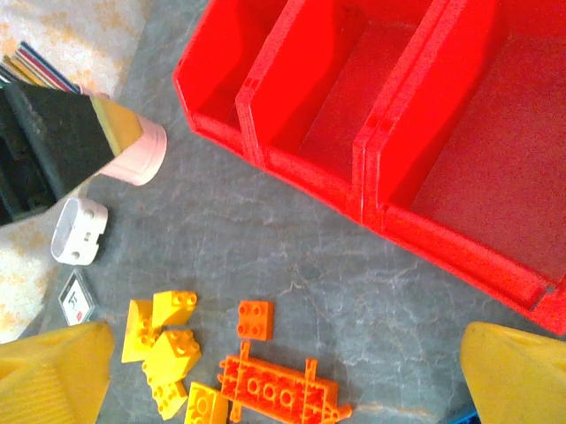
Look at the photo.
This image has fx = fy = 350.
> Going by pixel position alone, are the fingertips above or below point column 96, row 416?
above
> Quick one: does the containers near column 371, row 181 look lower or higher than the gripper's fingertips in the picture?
higher
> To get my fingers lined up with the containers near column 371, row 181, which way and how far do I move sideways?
51 mm right
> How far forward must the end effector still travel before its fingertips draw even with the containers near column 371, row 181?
127 mm
